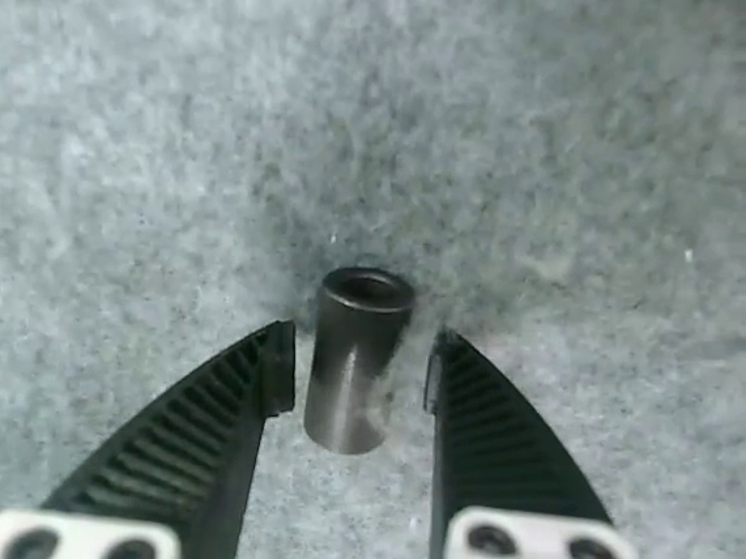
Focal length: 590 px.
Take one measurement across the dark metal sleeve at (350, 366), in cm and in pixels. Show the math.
Real span ≈ 3.9 cm
Endpoints: (331, 451), (373, 268)
Apparent span = √((373 - 331)² + (451 - 268)²) = 188 px
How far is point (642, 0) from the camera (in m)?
0.10
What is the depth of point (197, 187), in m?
0.11
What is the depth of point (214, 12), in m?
0.10
